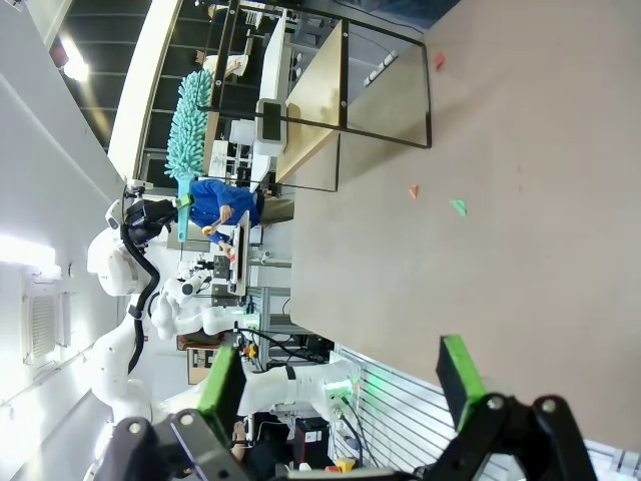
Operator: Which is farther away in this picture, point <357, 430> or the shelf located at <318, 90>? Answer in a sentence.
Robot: Point <357, 430> is further.
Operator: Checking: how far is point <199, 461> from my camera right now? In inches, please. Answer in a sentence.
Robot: It's roughly 3.1 inches from the lens.
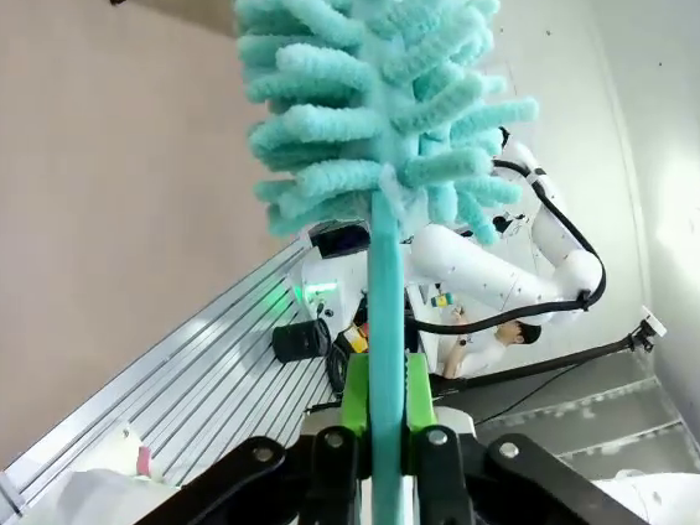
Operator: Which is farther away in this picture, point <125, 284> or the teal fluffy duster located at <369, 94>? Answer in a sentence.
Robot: Point <125, 284> is further.
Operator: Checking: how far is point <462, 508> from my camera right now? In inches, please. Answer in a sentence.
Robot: It's roughly 3.0 inches from the lens.
